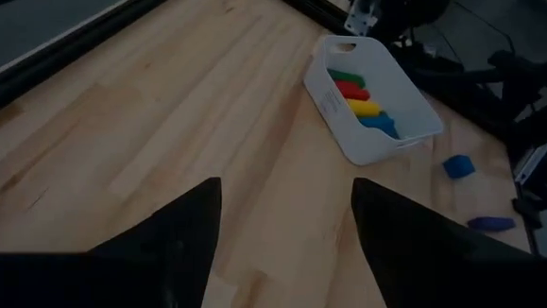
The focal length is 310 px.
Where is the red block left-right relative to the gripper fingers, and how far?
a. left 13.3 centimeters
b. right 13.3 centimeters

b. right 13.3 centimeters

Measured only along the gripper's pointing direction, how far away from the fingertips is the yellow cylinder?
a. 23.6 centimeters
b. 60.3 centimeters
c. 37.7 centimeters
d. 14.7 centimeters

c. 37.7 centimeters

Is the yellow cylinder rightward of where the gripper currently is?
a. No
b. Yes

b. Yes

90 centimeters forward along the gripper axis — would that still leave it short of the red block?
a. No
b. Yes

a. No

